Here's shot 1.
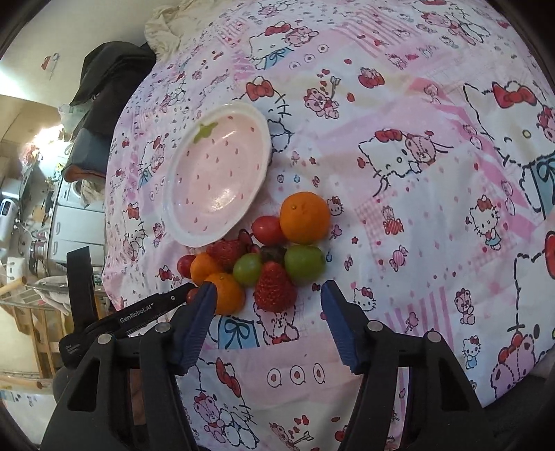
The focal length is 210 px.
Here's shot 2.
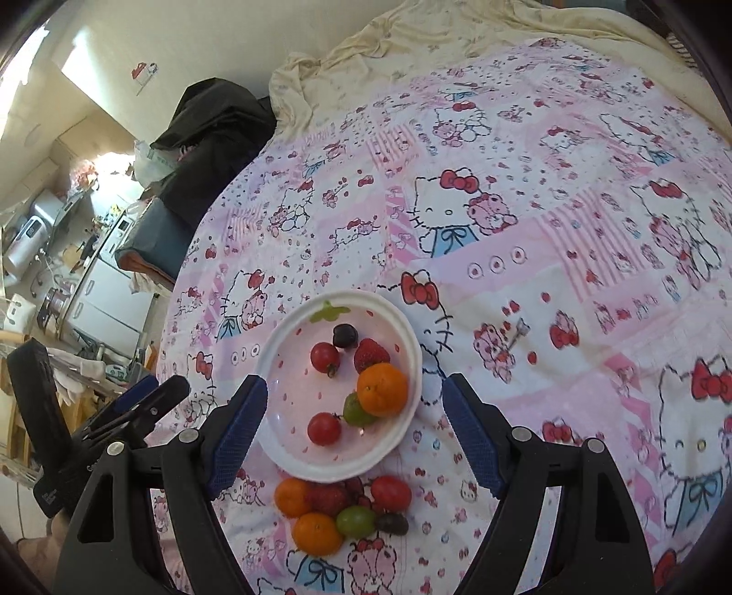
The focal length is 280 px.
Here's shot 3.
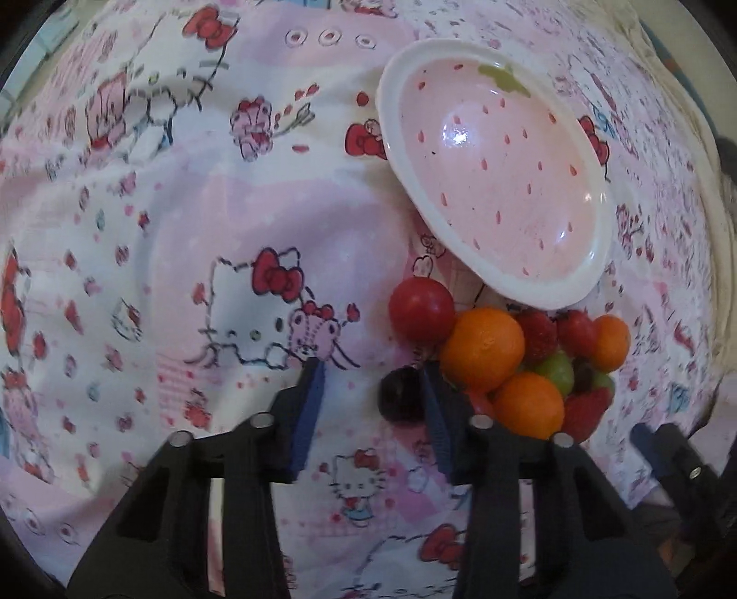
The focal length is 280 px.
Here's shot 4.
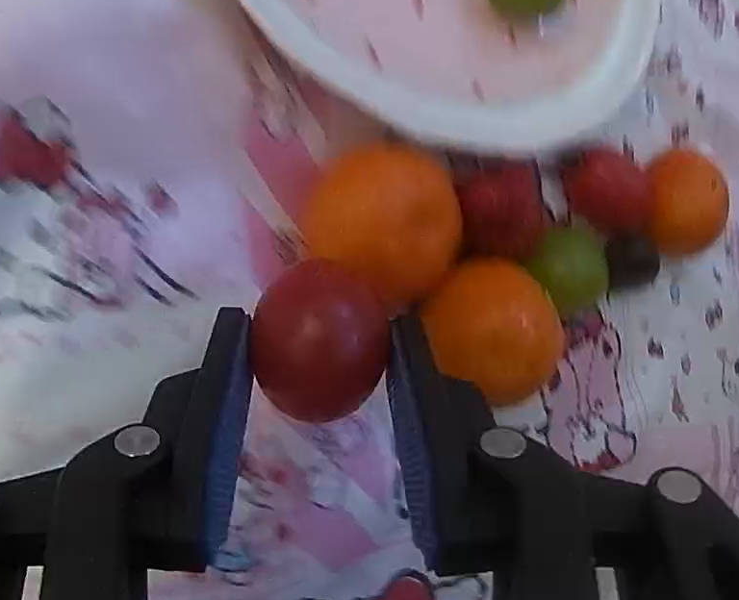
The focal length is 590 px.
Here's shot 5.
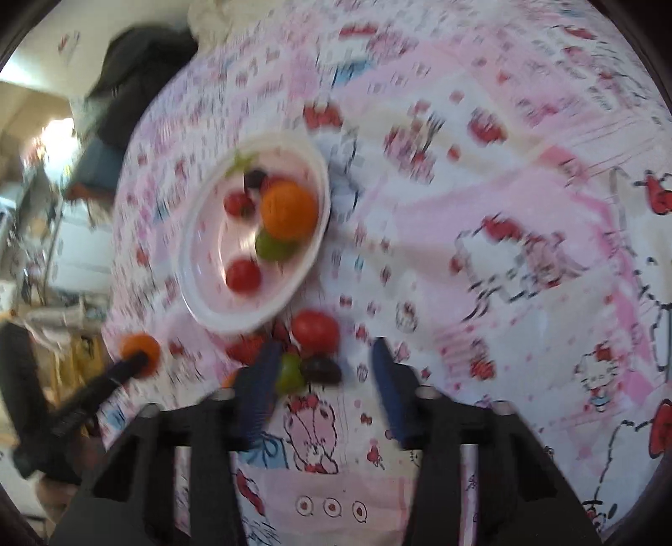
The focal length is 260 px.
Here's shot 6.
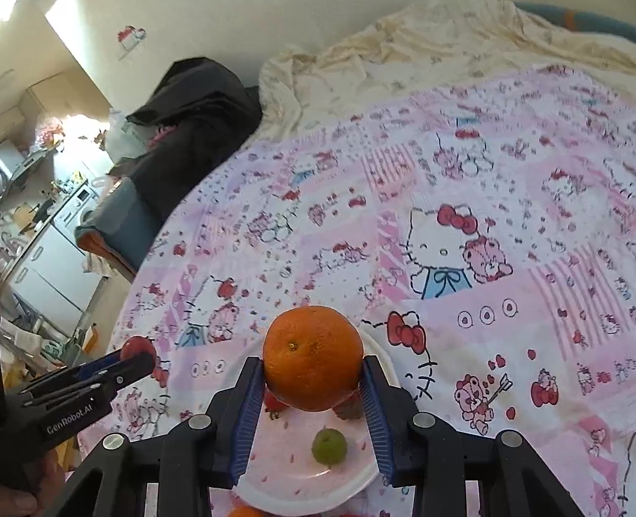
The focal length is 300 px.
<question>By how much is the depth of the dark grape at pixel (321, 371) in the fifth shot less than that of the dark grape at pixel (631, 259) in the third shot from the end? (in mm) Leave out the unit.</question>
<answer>40</answer>
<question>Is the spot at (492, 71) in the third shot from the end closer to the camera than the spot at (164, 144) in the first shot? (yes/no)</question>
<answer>yes</answer>
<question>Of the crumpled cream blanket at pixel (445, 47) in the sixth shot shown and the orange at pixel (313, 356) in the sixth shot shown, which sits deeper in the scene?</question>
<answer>crumpled cream blanket</answer>
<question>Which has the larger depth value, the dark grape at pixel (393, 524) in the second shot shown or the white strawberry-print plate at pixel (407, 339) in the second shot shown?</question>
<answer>white strawberry-print plate</answer>
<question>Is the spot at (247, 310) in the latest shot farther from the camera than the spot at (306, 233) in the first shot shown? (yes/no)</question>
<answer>yes</answer>
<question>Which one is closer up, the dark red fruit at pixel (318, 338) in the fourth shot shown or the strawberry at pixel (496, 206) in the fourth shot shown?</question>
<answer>dark red fruit</answer>
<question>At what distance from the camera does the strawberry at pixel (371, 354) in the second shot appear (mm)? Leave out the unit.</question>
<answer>251</answer>
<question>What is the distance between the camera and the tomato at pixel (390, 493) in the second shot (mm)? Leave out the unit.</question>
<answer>184</answer>
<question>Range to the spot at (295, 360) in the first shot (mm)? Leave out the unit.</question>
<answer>158</answer>
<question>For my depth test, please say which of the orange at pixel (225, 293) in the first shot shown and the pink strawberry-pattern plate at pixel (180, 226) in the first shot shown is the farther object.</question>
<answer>pink strawberry-pattern plate</answer>
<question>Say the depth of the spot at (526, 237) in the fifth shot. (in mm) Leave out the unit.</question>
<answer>110</answer>
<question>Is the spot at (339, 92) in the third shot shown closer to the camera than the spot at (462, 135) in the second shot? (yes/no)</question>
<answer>yes</answer>
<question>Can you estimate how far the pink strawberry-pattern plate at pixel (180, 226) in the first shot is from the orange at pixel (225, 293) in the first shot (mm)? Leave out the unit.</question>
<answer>140</answer>
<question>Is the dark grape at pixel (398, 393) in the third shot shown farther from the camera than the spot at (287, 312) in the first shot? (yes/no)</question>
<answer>no</answer>
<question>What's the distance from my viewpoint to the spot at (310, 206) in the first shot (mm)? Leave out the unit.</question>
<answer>163</answer>
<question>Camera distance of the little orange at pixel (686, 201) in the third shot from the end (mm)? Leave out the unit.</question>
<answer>201</answer>
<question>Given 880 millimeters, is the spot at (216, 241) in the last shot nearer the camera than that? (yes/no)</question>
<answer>yes</answer>
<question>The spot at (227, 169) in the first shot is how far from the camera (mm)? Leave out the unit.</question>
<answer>271</answer>
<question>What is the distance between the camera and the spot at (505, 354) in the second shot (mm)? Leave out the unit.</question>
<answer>204</answer>
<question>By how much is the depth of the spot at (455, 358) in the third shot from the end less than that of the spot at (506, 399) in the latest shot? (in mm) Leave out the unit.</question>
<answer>29</answer>
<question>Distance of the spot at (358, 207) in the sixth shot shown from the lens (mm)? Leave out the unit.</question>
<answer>433</answer>
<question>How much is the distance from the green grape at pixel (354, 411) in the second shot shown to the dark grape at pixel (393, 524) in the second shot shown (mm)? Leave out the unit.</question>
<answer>107</answer>
